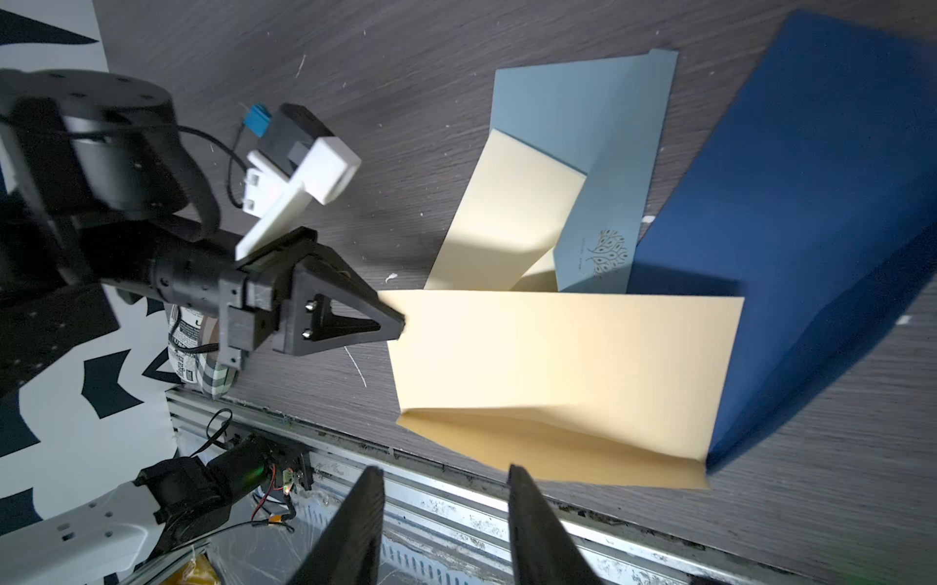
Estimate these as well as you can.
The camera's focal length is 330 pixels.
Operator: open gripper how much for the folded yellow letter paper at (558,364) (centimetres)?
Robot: about 11.2 centimetres
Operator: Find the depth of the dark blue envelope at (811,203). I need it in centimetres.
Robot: about 16.6 centimetres
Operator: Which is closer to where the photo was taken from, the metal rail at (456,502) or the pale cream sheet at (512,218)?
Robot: the pale cream sheet
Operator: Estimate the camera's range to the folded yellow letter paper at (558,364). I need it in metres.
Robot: about 0.213 metres
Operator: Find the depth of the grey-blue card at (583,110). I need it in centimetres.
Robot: about 20.8 centimetres
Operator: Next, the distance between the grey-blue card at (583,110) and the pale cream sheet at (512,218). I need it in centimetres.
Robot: about 7.7 centimetres
